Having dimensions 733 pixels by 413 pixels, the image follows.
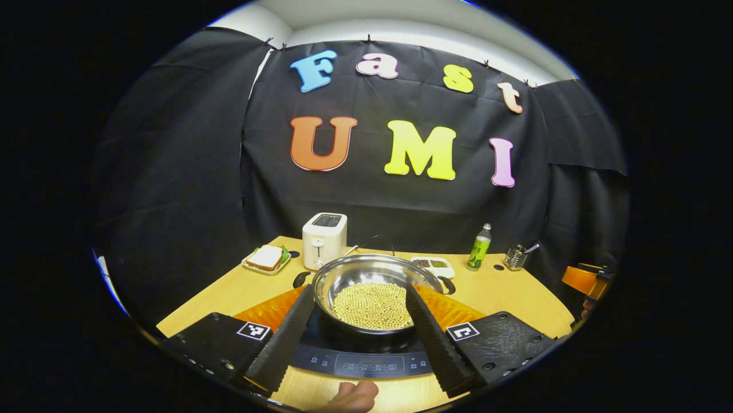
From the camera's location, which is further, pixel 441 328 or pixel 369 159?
pixel 369 159

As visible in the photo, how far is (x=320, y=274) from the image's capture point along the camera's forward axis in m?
0.37

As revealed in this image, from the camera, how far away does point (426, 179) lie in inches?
31.31

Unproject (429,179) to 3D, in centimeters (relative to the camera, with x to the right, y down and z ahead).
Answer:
(30.0, -15.8, 79.4)

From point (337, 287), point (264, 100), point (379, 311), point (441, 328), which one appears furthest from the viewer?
point (264, 100)

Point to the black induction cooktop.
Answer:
[366,355]

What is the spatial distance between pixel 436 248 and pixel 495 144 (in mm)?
693

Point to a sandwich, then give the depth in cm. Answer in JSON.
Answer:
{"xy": [265, 259], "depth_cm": 49.1}

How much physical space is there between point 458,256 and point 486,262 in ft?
0.45

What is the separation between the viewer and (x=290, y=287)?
1.408 feet

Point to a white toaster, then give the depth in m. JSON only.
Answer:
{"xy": [324, 248], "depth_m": 0.513}

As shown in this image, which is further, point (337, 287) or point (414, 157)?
point (414, 157)

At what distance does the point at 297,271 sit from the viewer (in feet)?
1.70

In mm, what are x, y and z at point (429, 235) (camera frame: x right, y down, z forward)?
(313, 141, 832)

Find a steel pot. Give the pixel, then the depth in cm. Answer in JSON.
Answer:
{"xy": [372, 285], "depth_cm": 42.7}

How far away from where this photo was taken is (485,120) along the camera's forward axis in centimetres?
69.8

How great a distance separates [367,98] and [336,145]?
1.015 ft

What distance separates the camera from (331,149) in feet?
2.54

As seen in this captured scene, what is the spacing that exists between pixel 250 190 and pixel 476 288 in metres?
1.04

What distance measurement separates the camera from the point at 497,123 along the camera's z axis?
69.6cm

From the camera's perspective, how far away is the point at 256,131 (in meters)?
0.72
